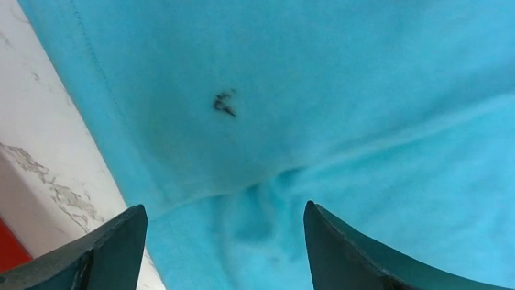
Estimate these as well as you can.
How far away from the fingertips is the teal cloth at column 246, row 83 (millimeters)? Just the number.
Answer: 56
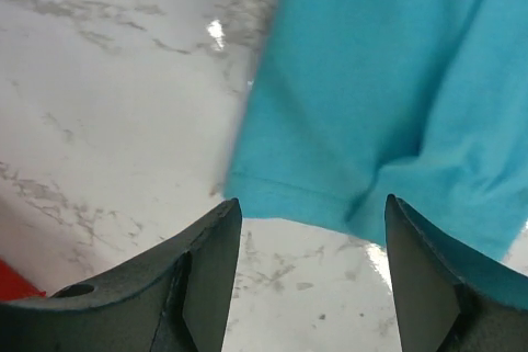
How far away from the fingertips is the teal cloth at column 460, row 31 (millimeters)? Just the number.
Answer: 124
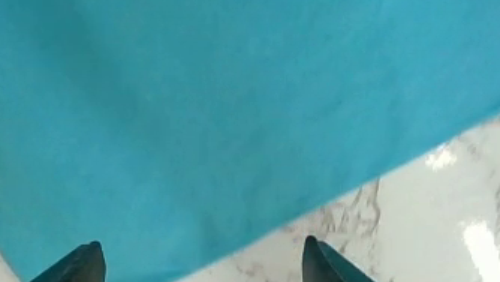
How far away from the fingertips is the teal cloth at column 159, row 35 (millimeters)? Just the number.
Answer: 104
